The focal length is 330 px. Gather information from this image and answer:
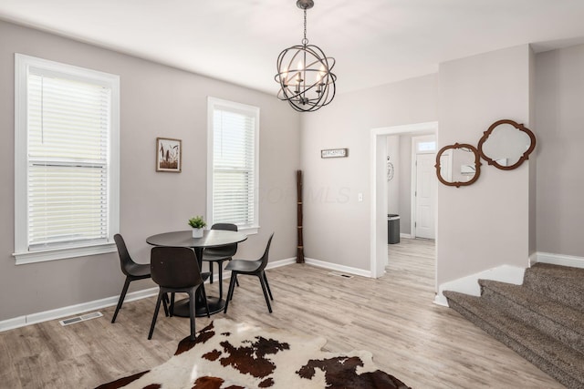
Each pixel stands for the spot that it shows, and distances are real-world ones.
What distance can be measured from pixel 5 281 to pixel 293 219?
3.76 m

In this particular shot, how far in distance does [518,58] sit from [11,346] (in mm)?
5288

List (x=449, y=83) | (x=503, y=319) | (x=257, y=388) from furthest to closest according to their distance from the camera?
(x=449, y=83)
(x=503, y=319)
(x=257, y=388)

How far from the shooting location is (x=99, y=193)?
3.53m

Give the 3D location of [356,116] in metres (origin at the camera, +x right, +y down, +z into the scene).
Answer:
(0.97, -1.19, 4.98)

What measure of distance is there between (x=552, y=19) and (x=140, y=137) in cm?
418

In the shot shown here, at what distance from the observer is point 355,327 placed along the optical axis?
3.12 m

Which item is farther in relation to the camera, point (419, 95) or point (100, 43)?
point (419, 95)

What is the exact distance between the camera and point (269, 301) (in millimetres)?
3656

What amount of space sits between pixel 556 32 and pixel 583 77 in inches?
25.1

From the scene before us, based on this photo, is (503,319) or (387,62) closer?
(503,319)

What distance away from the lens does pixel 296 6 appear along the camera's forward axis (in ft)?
8.59

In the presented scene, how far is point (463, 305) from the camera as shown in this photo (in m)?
3.39

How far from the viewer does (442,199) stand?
3848 mm

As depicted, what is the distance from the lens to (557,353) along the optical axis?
238cm

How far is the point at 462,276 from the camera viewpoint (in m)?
3.69

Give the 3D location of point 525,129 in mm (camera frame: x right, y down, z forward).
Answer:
(2301, -639, 3252)

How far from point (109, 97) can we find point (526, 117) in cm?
434

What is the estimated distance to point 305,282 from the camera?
14.9 ft

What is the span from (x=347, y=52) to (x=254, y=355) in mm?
3084

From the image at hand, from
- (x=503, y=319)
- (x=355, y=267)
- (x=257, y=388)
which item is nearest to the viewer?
(x=257, y=388)

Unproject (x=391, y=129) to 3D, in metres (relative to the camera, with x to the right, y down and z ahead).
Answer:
(1.39, -0.90, 4.58)

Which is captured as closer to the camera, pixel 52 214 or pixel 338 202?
pixel 52 214
